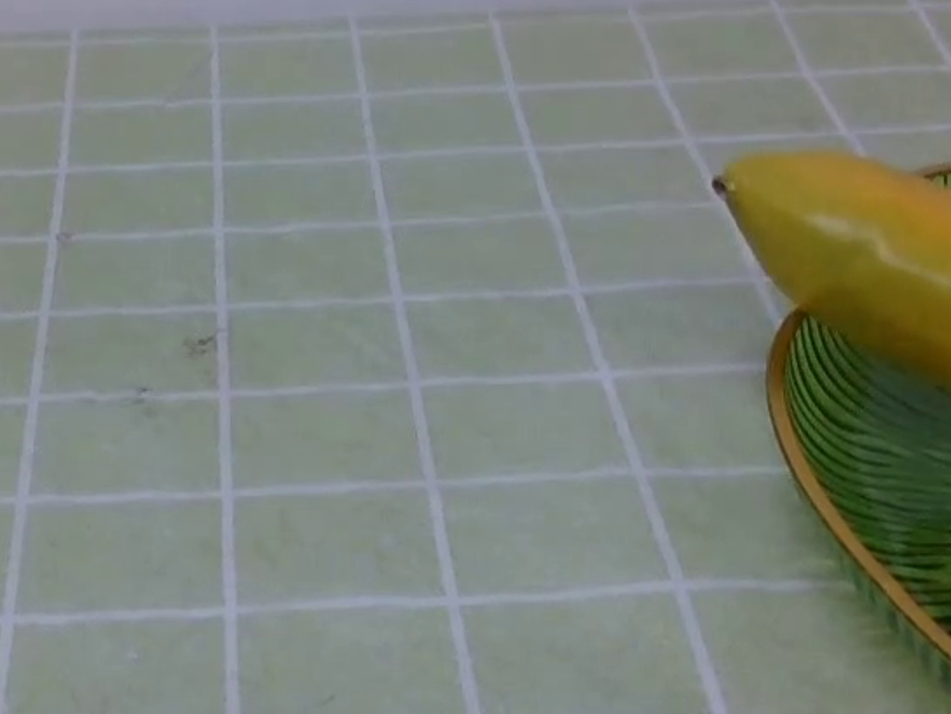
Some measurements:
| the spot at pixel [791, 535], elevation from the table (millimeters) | 0 |
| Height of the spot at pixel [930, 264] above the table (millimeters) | 64 |
